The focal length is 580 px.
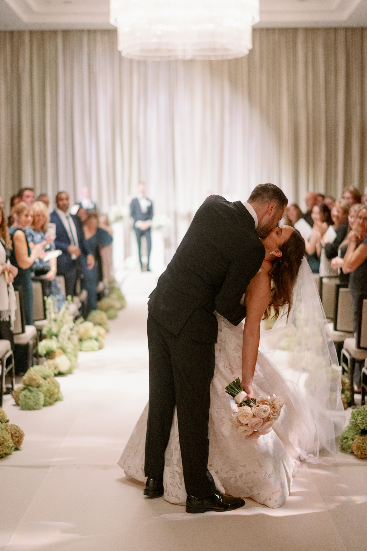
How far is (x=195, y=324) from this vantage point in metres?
2.67

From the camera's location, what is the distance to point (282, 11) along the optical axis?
12.0 metres

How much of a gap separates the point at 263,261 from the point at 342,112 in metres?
10.9

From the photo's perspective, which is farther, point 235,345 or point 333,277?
point 333,277

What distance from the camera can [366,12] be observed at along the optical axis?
454 inches

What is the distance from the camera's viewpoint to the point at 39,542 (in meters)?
2.53

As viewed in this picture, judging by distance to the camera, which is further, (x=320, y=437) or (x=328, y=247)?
(x=328, y=247)

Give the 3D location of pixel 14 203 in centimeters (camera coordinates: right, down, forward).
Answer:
(-238, -102, 825)

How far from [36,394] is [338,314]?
8.05 ft

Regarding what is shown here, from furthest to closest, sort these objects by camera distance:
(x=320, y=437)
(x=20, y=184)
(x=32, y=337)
1. (x=20, y=184)
2. (x=32, y=337)
3. (x=320, y=437)

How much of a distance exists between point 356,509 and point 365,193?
20.3 feet

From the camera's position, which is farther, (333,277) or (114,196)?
(114,196)

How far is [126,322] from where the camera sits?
777cm

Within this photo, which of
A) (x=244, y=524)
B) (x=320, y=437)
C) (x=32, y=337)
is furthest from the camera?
(x=32, y=337)

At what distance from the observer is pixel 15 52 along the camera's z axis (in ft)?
41.7

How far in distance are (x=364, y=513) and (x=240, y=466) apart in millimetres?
617

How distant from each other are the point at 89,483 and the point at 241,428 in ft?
3.28

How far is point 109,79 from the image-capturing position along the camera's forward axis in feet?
42.6

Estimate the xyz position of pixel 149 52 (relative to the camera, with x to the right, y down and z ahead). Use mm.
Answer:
(-489, -3244, 8500)

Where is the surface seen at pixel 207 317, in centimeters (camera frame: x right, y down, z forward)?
(11, 19, 269)

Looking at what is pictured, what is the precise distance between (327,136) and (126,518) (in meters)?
11.6

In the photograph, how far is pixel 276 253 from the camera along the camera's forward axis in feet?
9.65

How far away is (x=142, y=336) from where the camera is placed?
700cm
